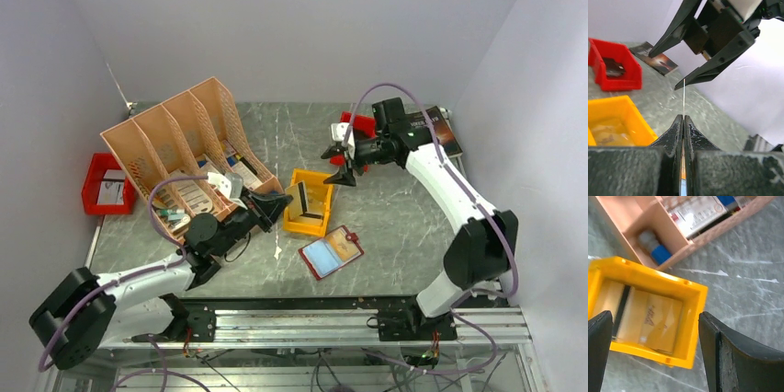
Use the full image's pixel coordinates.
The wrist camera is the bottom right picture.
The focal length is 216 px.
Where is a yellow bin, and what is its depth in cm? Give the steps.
Position in the image: (649, 352)
Edges: (627, 353), (655, 270)
Size in pixels = sqrt((655 - 627)^2 + (353 - 270)^2) = 88 px
True size: about 11.7 cm
Distance from the camera = focal length * true size / size in pixels = 216 * 11.7 / 88 = 28.7 cm
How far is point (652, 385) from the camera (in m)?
0.344
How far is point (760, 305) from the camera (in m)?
0.422
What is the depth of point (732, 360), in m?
0.079
